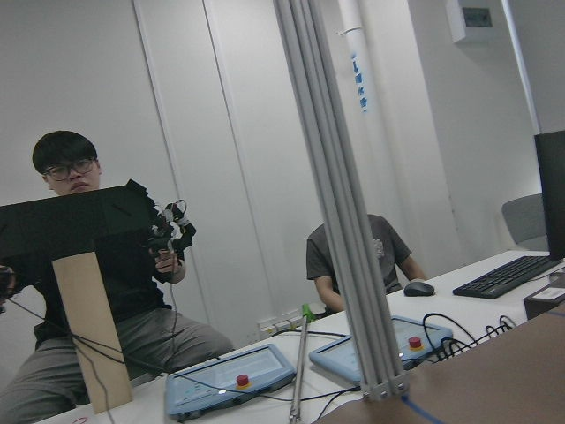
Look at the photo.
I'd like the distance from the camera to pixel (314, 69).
Maybe 54.0 cm.
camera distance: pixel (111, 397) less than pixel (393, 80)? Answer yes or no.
Yes
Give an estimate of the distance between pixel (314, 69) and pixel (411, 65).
Around 236.4 cm.
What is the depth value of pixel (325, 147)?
Approximately 55.2 cm.
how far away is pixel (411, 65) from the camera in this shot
The depth is 263.5 cm.
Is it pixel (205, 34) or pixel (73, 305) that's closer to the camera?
Pixel (73, 305), I think.
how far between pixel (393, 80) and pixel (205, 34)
Estimated: 124.5 cm.
